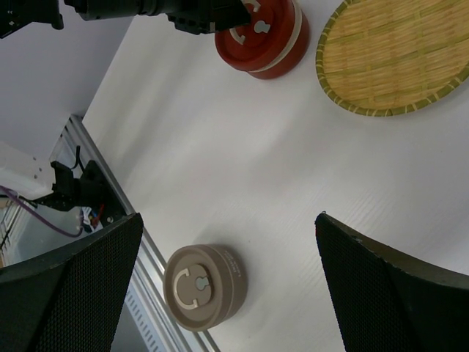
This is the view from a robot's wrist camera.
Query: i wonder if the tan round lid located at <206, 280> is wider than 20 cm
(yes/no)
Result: no
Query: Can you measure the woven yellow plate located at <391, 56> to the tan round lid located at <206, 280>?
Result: roughly 36.3 cm
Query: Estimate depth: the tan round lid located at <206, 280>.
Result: About 38.6 cm.
